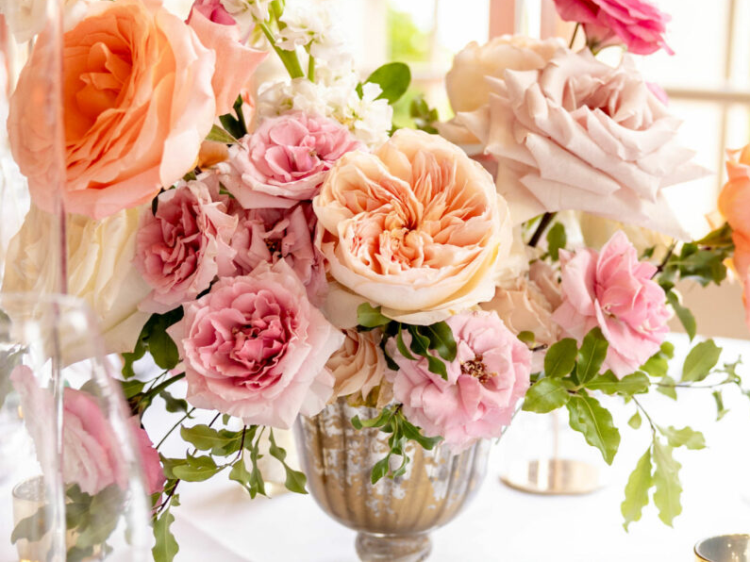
How far apart, point to point, are the fluted vase bowl at (388, 499) and the peach garden rose at (114, 107)?

about 27.0 centimeters

Range to the peach garden rose at (114, 107)?

about 79.7 centimeters

the camera and the brass votive holder at (746, 549) more than 160 centimeters apart?

no

